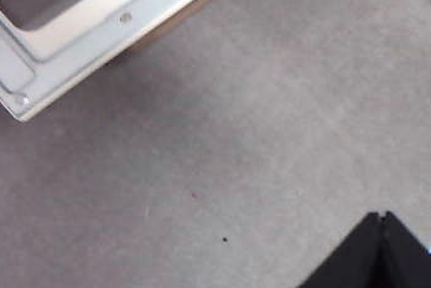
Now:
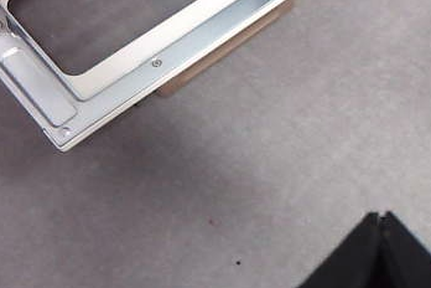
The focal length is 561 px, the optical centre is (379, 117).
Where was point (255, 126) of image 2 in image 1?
[240, 87]
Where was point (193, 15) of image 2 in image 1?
out of view
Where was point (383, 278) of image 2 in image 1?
on the gripper
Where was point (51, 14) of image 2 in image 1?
out of view
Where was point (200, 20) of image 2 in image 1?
out of view
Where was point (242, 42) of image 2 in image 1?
out of view
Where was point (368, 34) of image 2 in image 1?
out of view
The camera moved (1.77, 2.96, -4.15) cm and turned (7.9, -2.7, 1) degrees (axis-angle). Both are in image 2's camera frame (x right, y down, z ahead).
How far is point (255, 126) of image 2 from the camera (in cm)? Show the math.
In image 1: (240, 87)
Lens distortion: small
With the camera's turn undone = (240, 87) rotated by (-7.9, 2.7, -1) degrees = (268, 167)
Disparity in y = 167 - 126 = 41 px
Pixels from centre = 167 - 117 = 50 px
Depth = (focal length × move down - pixels from centre × move ahead) / disparity = (561 × 2.96 - 50 × (-4.15)) / 41 = (1660.56 - (-207.5)) / 41 = 1868.06 / 41 = 45.6 cm
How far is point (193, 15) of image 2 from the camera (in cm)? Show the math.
In image 1: out of view, so can't triangulate
Depth by eye ≈ 43.0 cm
